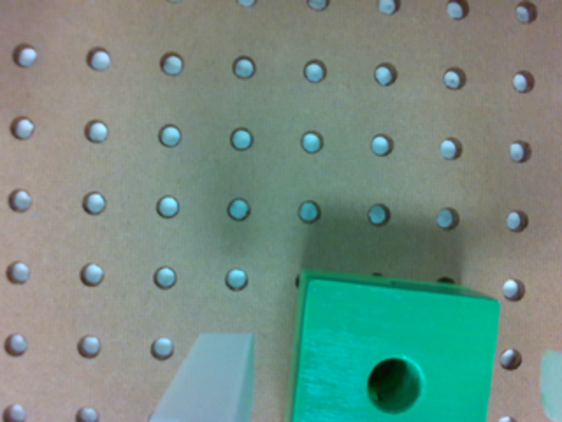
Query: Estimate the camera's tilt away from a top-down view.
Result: 3°
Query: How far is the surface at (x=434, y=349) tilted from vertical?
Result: 89°
